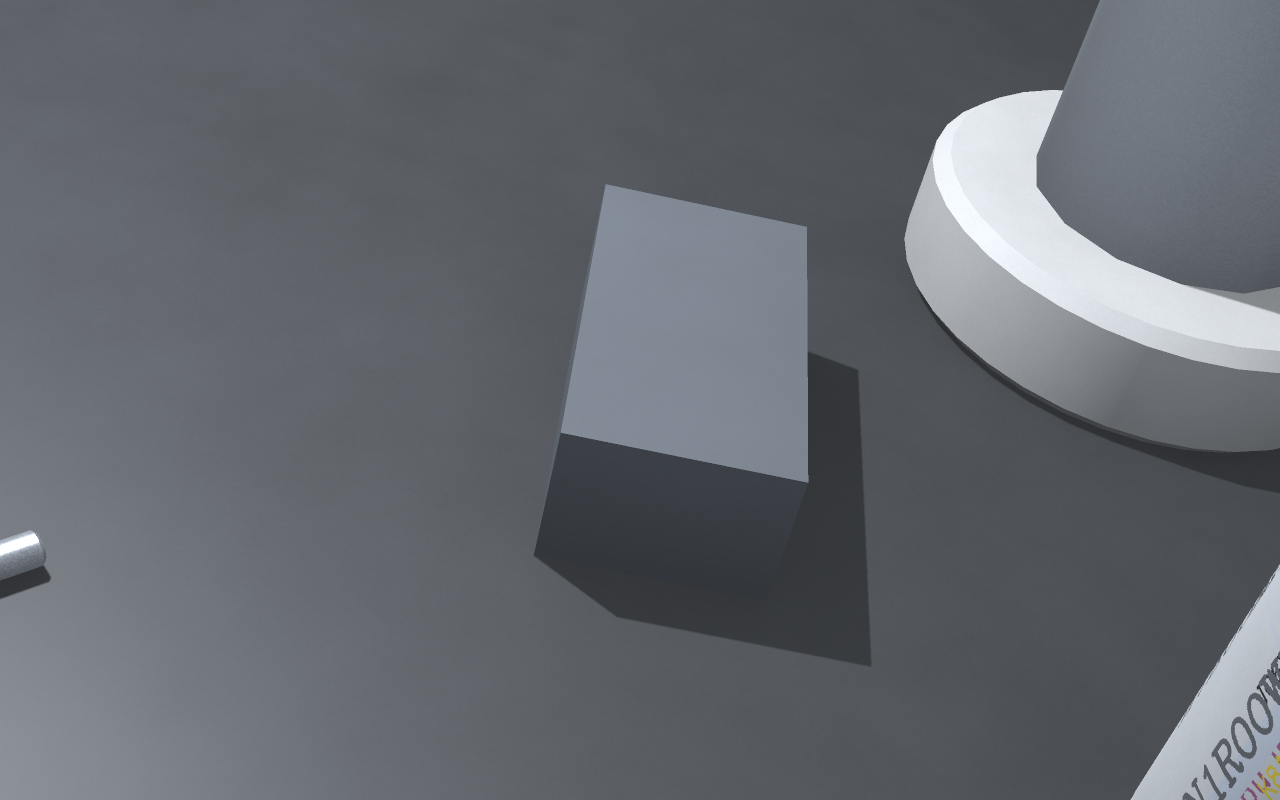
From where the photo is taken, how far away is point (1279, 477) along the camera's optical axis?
16.84 inches

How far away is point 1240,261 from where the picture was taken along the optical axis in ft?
1.38

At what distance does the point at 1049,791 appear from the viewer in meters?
0.33

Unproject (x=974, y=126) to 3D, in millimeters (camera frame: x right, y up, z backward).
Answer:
(97, 80, -471)

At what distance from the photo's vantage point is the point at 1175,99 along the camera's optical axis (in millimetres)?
401

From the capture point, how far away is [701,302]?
37.4cm

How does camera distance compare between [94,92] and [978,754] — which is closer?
[978,754]

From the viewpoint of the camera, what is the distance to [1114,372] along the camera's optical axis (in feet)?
1.36

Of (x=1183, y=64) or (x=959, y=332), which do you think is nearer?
(x=1183, y=64)

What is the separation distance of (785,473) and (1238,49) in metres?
0.16

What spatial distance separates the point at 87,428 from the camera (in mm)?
355

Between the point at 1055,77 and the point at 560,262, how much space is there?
24.3cm

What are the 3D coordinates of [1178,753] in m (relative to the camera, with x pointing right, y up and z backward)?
(0.096, -0.063, -0.289)

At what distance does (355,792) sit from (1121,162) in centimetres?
25.3

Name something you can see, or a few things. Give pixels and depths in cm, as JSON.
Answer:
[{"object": "block", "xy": [683, 398], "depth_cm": 34.6}]

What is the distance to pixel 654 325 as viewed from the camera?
14.32 inches

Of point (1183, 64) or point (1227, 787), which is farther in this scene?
point (1183, 64)

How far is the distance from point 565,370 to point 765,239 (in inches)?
2.33
